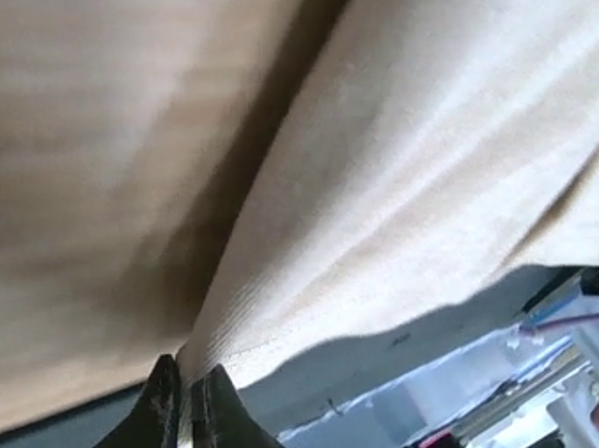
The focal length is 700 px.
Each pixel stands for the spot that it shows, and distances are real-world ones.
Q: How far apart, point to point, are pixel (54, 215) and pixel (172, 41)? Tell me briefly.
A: The 3D distance between pixel (54, 215) and pixel (172, 41) comes to 3 centimeters.
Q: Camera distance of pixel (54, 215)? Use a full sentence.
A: Seen from the camera, pixel (54, 215) lies at a depth of 9 centimeters.
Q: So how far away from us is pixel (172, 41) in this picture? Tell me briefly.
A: Looking through the camera, pixel (172, 41) is about 8 centimeters away.
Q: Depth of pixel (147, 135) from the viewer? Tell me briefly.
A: Measured from the camera, pixel (147, 135) is 9 centimeters away.
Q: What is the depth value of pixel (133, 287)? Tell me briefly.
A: In camera coordinates, pixel (133, 287) has a depth of 13 centimeters.
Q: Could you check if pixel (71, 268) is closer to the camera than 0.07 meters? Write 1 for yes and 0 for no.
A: 0
